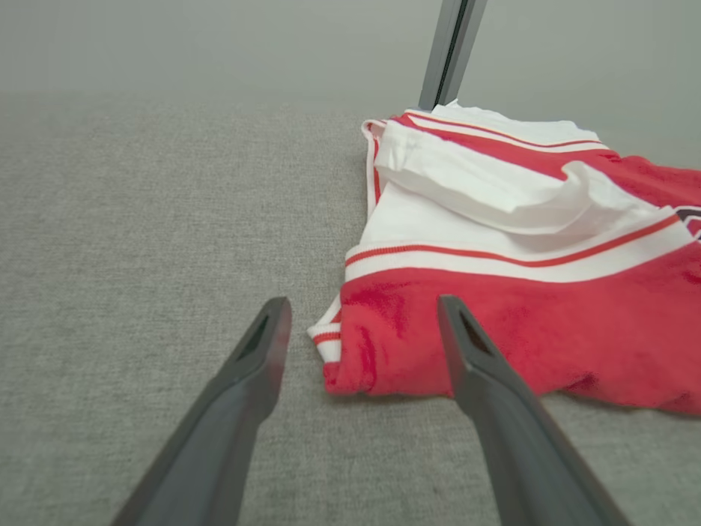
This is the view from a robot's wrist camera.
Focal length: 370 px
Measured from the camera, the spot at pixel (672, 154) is 13 in away.
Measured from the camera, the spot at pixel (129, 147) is 9 in away.
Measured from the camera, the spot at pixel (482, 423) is 3 in away.
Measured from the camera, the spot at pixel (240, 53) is 23 in away.
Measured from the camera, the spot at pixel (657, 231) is 6 in away.
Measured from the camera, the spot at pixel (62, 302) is 6 in away.
